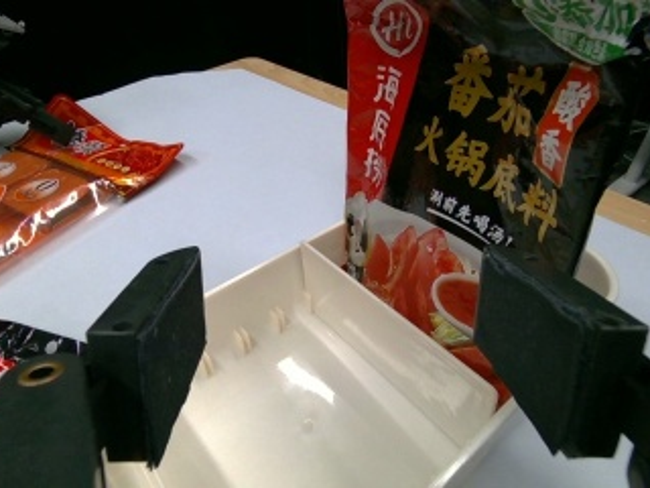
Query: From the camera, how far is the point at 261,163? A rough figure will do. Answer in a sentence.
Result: Along the camera's viewing axis, the point at 261,163 is 17 inches out.
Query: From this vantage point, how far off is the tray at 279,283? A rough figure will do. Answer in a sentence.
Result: Relative to the camera, the tray at 279,283 sits at a depth of 10 inches.
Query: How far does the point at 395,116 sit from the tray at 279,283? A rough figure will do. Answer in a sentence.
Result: The tray at 279,283 and the point at 395,116 are 4 inches apart.
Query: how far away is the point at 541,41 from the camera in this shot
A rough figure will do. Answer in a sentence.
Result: The distance between the lens and the point at 541,41 is 5 inches.
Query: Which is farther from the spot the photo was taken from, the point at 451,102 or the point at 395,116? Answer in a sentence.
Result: Between the point at 451,102 and the point at 395,116, the object deeper in the scene is the point at 395,116.
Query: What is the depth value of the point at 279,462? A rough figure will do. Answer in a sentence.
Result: The picture puts the point at 279,462 at a depth of 8 inches.
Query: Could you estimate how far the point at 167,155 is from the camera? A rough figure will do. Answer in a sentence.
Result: The camera sees the point at 167,155 at a depth of 17 inches.
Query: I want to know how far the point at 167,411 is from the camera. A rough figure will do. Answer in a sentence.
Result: The camera's distance to the point at 167,411 comes out to 3 inches.
